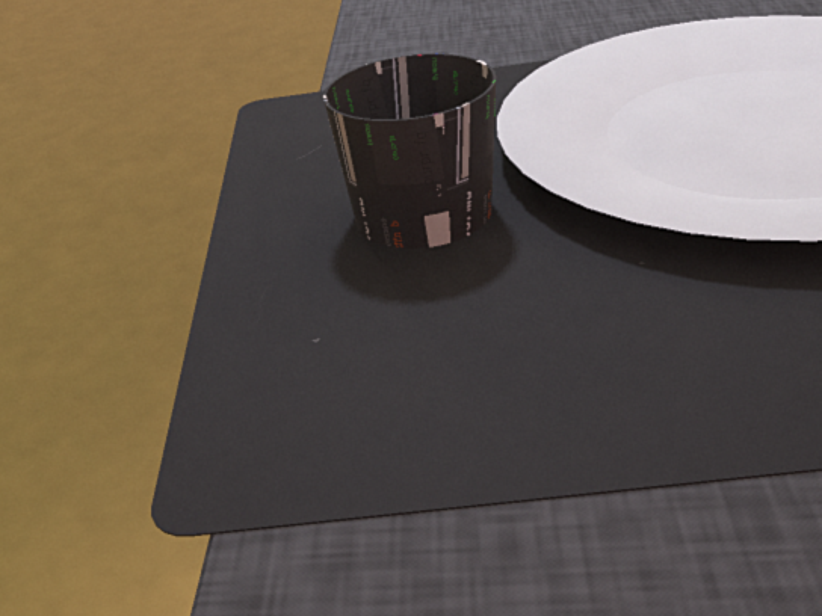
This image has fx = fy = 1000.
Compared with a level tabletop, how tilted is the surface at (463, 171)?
85 deg

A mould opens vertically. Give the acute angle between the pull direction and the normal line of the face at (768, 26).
9 deg

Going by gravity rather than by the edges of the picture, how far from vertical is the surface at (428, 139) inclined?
5 deg

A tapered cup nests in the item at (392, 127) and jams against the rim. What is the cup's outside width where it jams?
6.6 centimeters

